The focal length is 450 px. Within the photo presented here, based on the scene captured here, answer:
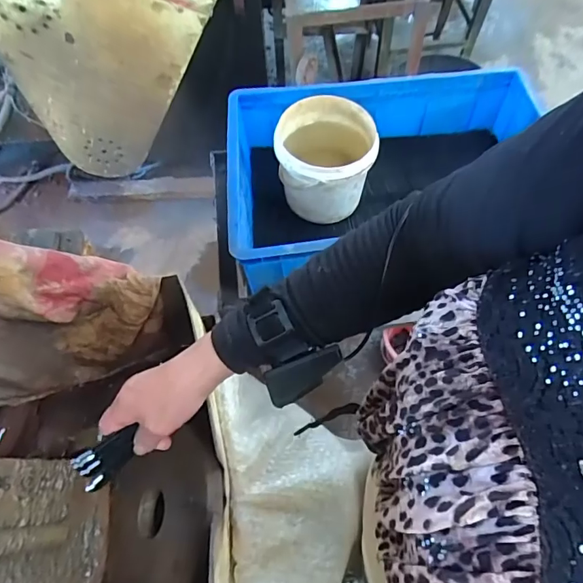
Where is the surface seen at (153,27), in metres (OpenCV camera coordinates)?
(-0.324, -0.620, 1.059)

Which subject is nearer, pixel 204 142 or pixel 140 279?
pixel 140 279

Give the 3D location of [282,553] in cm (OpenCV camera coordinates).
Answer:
(-0.9, 28.2, 49.7)

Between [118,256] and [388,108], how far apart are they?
1140mm

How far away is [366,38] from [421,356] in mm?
2041

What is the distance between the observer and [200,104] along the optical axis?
4.177 feet

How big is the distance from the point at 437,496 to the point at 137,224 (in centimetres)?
156.1

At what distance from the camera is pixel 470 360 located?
0.769 ft

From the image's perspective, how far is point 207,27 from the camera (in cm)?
107.9

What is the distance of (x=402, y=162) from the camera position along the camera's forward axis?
877 millimetres

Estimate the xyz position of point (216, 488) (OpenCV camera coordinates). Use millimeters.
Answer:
(-73, 192, 451)

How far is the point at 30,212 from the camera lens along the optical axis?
1.700 meters

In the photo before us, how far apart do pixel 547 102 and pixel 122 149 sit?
1728 millimetres

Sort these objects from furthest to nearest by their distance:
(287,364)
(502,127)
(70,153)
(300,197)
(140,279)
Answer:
(70,153), (502,127), (300,197), (140,279), (287,364)

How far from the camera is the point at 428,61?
5.784 ft

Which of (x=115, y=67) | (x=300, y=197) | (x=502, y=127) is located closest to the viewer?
(x=300, y=197)

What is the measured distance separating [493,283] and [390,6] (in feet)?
3.893

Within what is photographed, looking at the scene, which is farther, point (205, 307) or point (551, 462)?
point (205, 307)

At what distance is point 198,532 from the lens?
1.440 ft

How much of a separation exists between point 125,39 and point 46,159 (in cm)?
78.9

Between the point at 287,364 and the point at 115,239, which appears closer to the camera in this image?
the point at 287,364

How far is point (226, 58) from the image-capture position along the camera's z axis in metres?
1.184

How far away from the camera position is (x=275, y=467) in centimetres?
54.7
